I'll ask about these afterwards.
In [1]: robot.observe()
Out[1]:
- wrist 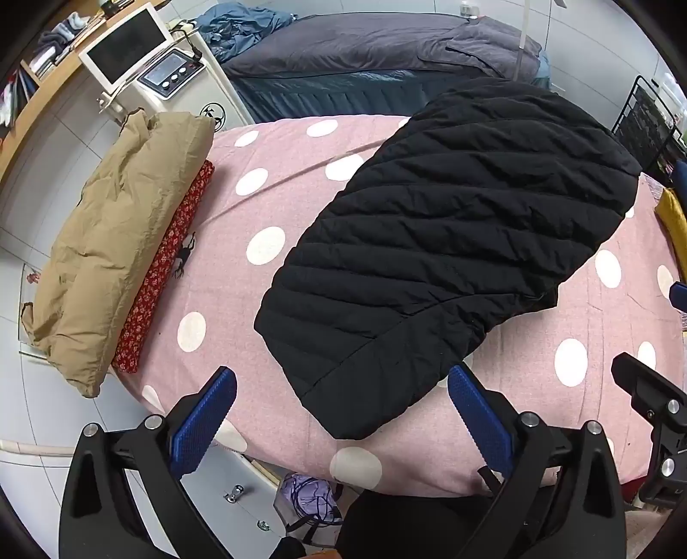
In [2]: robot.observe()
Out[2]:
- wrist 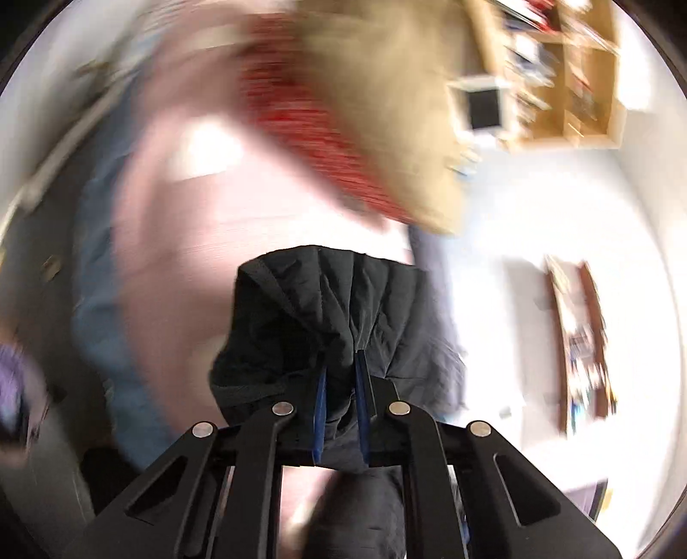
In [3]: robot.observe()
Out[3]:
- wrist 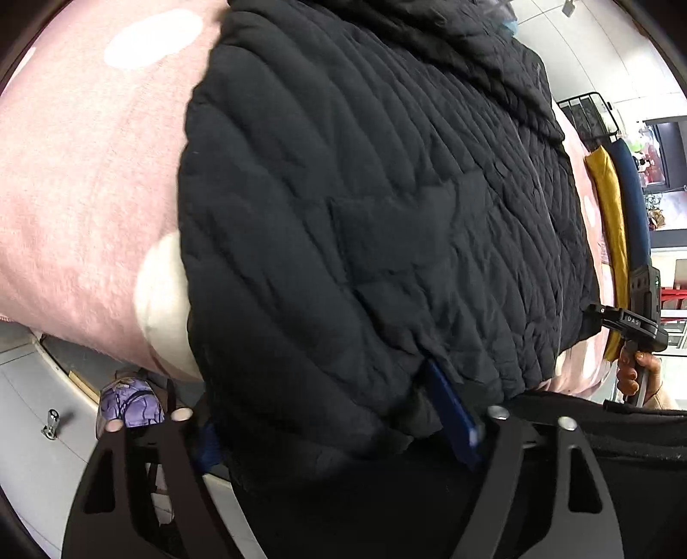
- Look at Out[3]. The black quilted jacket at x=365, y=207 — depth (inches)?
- The depth is 3.6 inches.
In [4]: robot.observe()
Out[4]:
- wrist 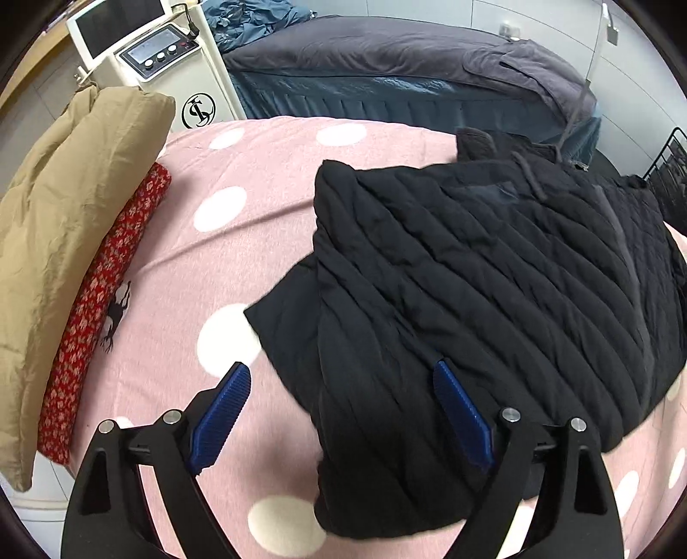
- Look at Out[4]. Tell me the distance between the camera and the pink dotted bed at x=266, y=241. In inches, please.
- Roughly 10.1 inches from the viewpoint.
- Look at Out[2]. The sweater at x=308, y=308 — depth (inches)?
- 4.6 inches, roughly.
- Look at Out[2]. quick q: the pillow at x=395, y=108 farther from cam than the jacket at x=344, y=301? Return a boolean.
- True
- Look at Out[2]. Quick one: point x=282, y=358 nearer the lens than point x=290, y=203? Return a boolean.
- True
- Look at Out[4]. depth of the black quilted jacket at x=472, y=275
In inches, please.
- It's 5.3 inches away.
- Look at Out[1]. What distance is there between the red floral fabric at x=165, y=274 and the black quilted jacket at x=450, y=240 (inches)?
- Around 18.4 inches.
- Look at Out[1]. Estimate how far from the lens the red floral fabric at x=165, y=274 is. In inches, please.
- The depth is 16.1 inches.
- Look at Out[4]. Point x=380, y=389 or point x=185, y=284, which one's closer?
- point x=380, y=389
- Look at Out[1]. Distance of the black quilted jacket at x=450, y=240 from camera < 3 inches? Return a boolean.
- False
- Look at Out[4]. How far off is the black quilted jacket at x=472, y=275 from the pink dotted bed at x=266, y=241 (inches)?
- They're about 7.7 inches apart.
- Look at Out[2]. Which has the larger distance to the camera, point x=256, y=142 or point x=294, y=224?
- Point x=294, y=224 is farther.
